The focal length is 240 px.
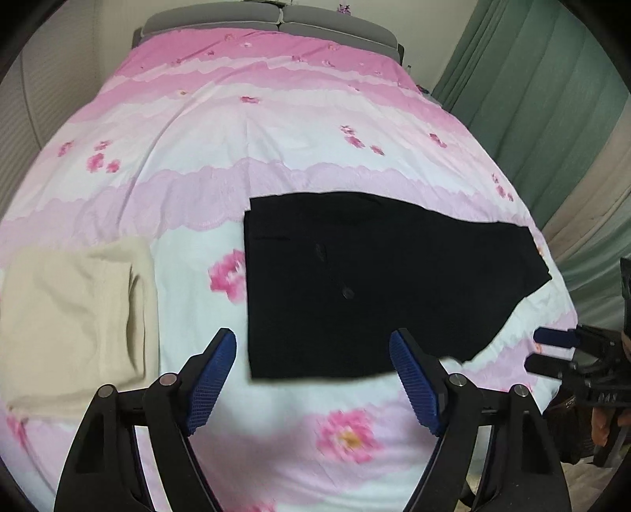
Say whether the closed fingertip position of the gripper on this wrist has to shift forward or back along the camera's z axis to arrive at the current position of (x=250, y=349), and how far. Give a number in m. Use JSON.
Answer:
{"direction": "forward", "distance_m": 0.096}

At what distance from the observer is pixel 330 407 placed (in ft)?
0.799

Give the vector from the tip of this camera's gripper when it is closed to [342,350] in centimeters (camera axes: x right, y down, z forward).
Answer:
(3.4, 5.9, 13.0)

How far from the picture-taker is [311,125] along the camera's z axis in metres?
0.458

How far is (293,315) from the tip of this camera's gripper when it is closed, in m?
0.135

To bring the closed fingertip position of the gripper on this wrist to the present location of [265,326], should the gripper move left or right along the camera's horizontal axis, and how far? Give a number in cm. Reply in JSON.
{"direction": "left", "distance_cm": 4.8}

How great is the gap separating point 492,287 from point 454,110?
1886 millimetres

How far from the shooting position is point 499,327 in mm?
343

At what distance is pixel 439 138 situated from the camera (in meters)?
0.637

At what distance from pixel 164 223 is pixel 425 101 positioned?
3.826 ft

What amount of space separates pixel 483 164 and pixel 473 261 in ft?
1.714

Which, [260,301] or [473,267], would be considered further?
[473,267]

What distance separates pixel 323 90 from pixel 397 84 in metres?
0.567

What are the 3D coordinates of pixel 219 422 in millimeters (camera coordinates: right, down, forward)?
(-102, 171, 213)

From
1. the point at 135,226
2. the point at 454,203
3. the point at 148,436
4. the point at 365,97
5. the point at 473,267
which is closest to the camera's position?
the point at 148,436

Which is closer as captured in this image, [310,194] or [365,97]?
[310,194]

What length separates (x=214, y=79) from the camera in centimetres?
51.1

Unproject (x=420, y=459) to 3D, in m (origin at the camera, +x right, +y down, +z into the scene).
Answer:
(0.139, 0.247, 0.214)

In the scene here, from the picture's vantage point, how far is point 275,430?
21.9 cm

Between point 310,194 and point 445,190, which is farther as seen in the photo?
point 445,190

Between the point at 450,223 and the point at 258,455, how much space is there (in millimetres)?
500

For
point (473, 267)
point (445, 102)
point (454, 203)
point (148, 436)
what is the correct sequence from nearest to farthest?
point (148, 436), point (473, 267), point (454, 203), point (445, 102)

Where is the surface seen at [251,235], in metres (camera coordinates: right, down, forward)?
(-0.072, -0.038, 0.281)

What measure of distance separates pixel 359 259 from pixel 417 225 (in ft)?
0.493

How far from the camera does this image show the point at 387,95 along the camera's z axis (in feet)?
2.363

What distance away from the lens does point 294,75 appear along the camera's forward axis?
0.630m

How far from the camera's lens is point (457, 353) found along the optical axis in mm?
302
